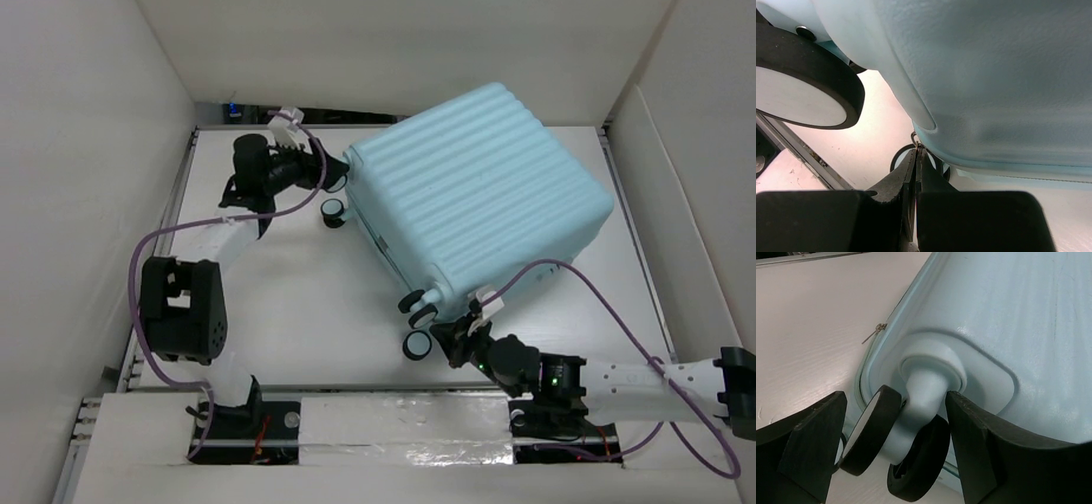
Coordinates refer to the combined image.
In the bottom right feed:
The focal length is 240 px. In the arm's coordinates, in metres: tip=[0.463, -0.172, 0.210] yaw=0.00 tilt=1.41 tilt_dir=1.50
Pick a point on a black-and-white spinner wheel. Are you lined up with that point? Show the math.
Black-and-white spinner wheel: pixel (872, 429)
Spot straight below the gripper: (894, 395)
Offset right in the image ≈ -0.016 m
Offset up in the image ≈ -0.026 m
Image right, in the arm's axes = (cos(yaw), sin(yaw)) = (cos(0.00), sin(0.00)) = (1.000, 0.000)
Image up, in the arm's axes = (-sin(yaw), cos(yaw)) = (0.000, 1.000)
Move = offset right × image right + offset up × image up = -0.016 × (1.000, 0.000) + (-0.026) × (0.000, 1.000) = (-0.016, -0.026) m
Goal = tip + move = (0.463, -0.172) + (-0.016, -0.026) = (0.447, -0.198) m
Distance to move = √((-0.016)² + (-0.026)²) = 0.031 m
Lined up (within 0.02 m)? 0.031 ≥ 0.02, so no
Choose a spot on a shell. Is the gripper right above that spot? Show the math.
Shell: pixel (1010, 300)
Spot straight below the gripper: (894, 395)
Offset right in the image ≈ 0.073 m
Offset up in the image ≈ 0.071 m
Image right, in the arm's axes = (cos(yaw), sin(yaw)) = (cos(0.00), sin(0.00)) = (1.000, 0.000)
Image up, in the arm's axes = (-sin(yaw), cos(yaw)) = (0.000, 1.000)
Move = offset right × image right + offset up × image up = 0.073 × (1.000, 0.000) + 0.071 × (0.000, 1.000) = (0.073, 0.071) m
Goal = tip + move = (0.463, -0.172) + (0.073, 0.071) = (0.536, -0.101) m
Distance to move = √(0.073² + 0.071²) = 0.102 m
Lined up (within 0.02 m)? 0.102 ≥ 0.02, so no
